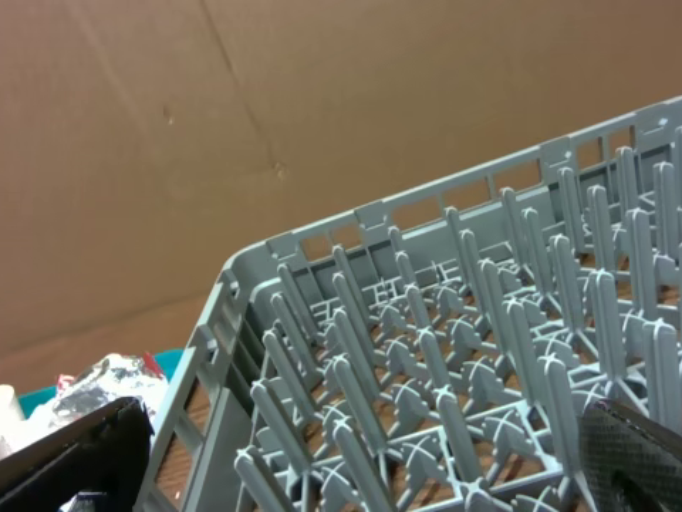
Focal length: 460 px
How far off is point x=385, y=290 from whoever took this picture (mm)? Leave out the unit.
456
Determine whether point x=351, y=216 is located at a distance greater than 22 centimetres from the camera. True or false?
true
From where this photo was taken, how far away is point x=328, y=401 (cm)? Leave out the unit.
36.6
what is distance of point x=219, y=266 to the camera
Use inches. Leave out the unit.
26.0
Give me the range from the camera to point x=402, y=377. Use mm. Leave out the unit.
360
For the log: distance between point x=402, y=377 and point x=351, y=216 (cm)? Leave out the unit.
16.6
